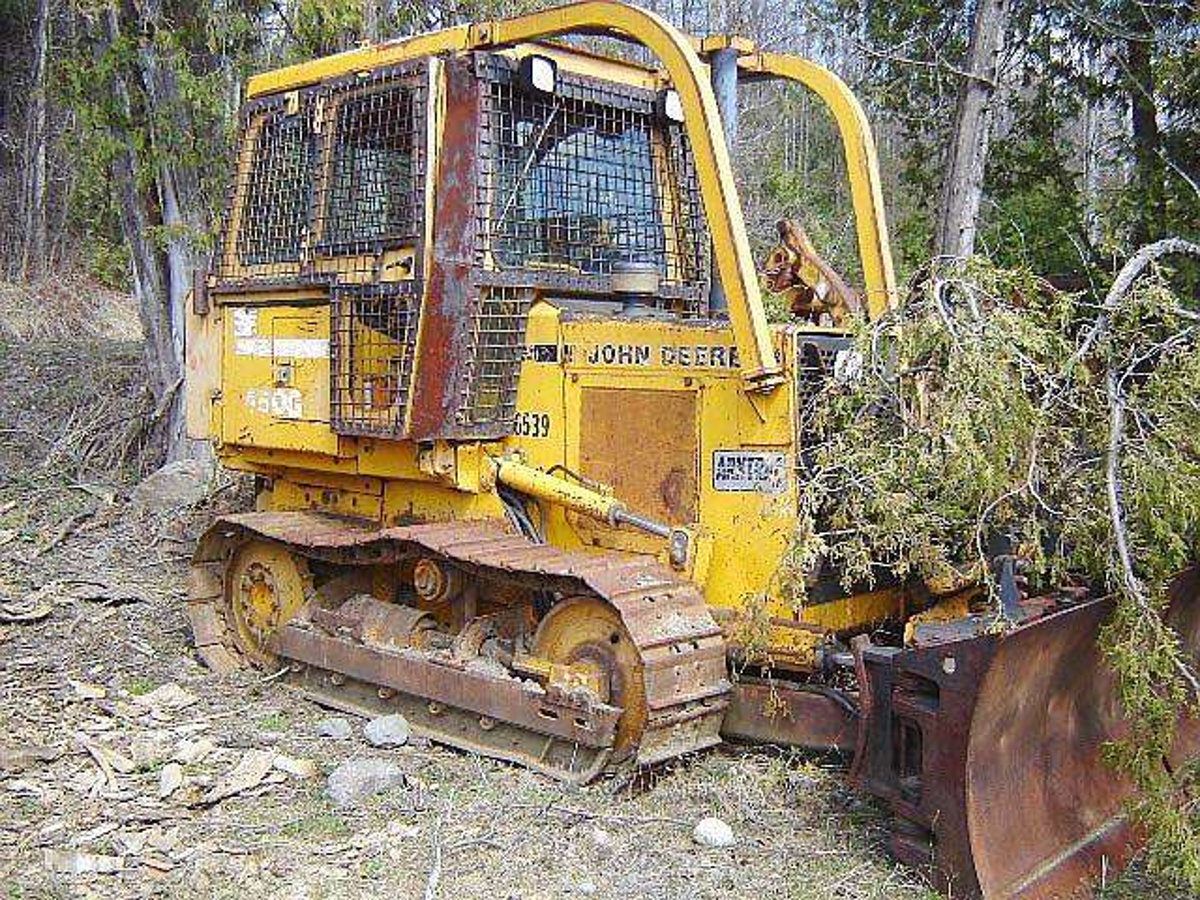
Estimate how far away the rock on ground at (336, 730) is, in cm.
598.0
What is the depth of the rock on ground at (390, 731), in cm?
584.0
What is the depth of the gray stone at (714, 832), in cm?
480.5
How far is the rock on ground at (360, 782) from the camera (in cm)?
526.2
